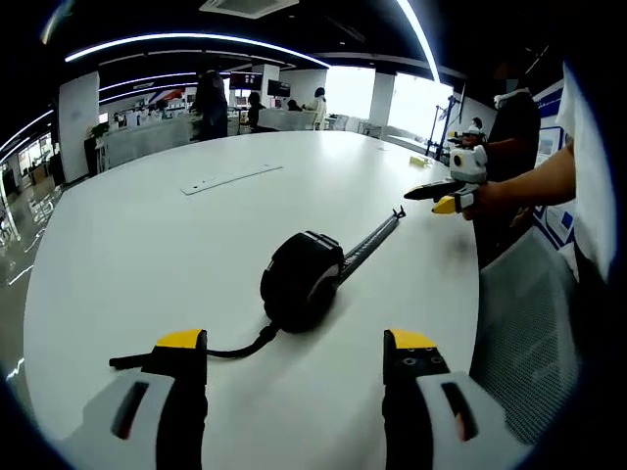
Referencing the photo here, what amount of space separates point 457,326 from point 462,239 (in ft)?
0.91

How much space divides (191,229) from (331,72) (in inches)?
282.16

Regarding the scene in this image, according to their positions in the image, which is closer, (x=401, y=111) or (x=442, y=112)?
(x=442, y=112)

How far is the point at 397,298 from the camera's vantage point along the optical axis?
237 mm

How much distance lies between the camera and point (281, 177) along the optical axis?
516 millimetres

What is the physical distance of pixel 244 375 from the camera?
14.7 cm

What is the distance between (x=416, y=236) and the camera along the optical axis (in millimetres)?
364

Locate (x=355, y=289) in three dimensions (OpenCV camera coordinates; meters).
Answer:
(0.061, 0.063, 0.244)

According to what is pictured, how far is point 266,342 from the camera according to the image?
177mm

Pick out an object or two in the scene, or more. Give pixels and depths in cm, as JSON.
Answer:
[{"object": "blade", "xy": [372, 235], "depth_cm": 33.3}, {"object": "tape measure", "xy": [301, 278], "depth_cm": 16.2}, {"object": "strap", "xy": [228, 353], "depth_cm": 15.4}]

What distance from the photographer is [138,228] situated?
28.4 cm

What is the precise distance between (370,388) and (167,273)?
0.874 feet

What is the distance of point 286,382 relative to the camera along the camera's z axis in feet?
0.48

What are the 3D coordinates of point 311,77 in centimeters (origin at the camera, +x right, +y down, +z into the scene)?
(18.9, -534.0, 538.1)

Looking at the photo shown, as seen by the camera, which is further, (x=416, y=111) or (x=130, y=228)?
(x=416, y=111)

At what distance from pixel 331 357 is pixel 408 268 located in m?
0.18

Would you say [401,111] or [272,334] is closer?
[272,334]

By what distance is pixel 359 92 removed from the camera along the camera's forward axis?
4861 mm
